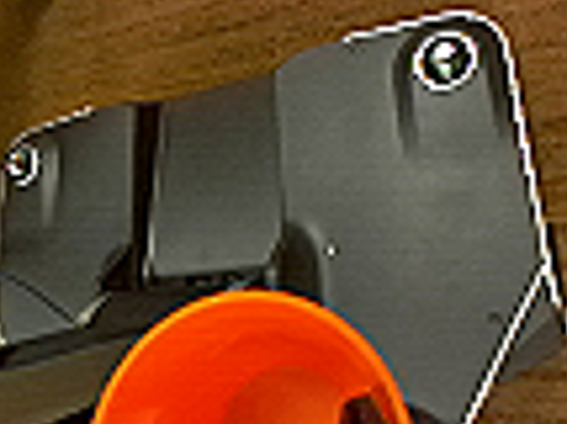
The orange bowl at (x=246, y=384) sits 17.0 cm from the camera.
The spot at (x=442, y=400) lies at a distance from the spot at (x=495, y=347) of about 6.0 cm.
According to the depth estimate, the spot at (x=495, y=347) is 37.1 cm from the camera.
